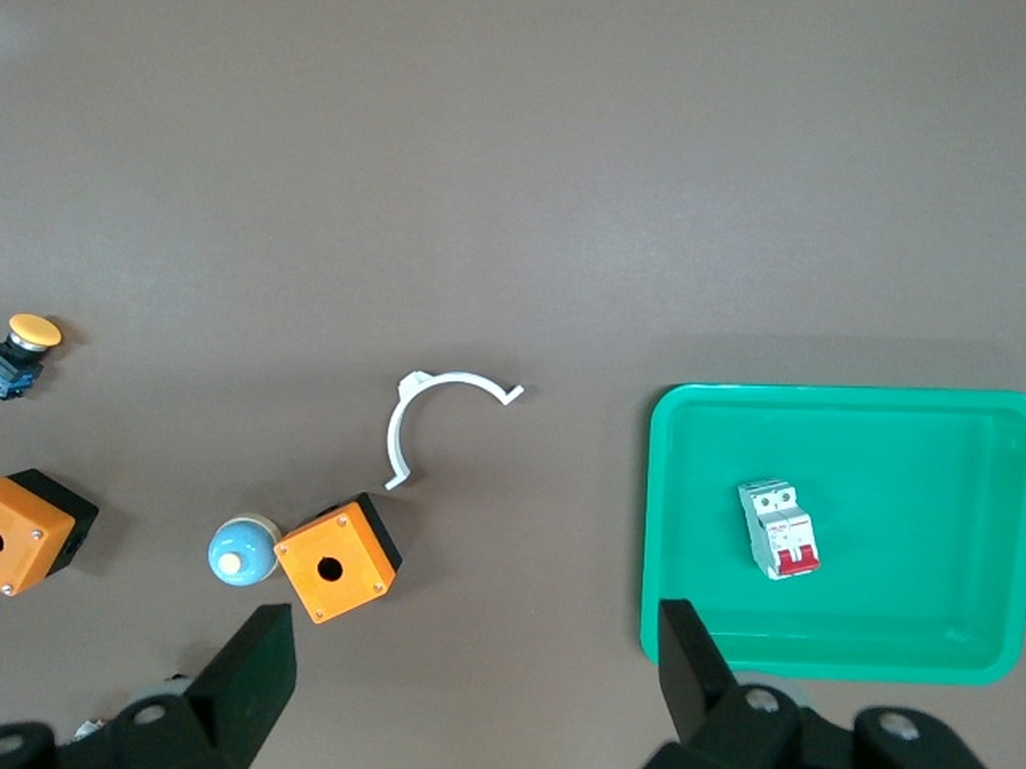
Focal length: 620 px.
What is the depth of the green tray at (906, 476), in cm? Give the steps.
Actual size ≈ 26.4 cm
Opposite edges: (831, 676), (839, 388)
Size in the image = √((839 - 831)² + (676 - 388)²) = 288 px
Depth = focal length · actual size / size in the image = 620 · 26.4 / 288 = 56.8 cm
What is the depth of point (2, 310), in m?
0.575
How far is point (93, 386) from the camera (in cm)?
58.0
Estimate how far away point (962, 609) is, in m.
0.566
